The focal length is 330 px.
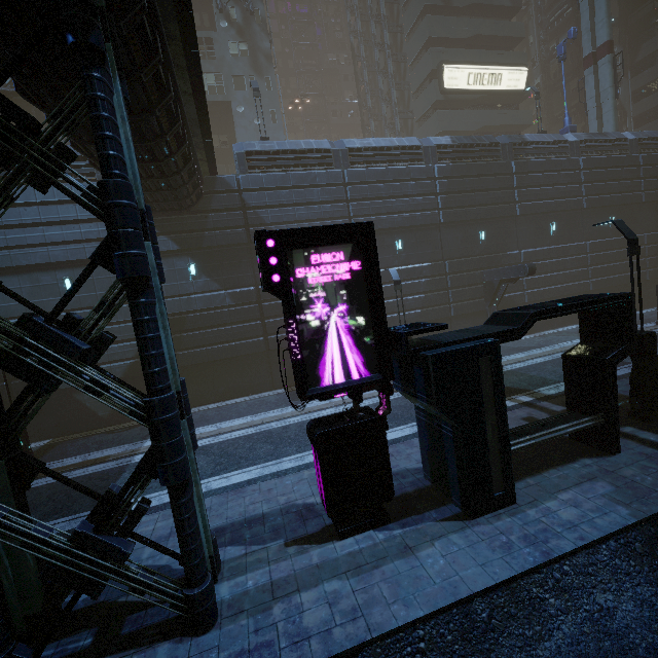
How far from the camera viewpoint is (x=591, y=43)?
28.3 m

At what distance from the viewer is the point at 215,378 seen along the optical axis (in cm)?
1795

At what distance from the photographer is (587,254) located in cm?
2448

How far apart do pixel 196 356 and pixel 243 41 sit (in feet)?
102

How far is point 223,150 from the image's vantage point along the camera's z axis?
34719mm

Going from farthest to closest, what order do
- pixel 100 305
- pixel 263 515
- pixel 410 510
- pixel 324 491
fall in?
pixel 263 515, pixel 410 510, pixel 324 491, pixel 100 305

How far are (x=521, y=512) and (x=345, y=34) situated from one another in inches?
2983

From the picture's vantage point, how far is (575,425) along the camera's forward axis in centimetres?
762

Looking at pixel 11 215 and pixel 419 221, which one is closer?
pixel 11 215

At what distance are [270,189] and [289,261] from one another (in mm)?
13923

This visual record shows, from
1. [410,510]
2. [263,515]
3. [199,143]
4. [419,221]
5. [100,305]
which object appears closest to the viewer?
[100,305]

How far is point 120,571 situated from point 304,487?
4495 millimetres

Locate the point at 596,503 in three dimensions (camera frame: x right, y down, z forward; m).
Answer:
(5.22, 3.39, 6.41)

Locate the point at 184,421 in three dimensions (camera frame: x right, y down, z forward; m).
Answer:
(-2.46, 1.57, 5.60)

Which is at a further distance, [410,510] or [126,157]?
[410,510]

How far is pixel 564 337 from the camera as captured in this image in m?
20.8

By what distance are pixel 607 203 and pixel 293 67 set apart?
54.3m

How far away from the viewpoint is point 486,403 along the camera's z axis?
647cm

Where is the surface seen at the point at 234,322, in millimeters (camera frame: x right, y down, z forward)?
(-5120, -364, 17906)

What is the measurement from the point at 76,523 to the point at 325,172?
18.4 meters

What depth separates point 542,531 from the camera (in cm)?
594

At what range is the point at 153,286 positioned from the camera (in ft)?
16.4
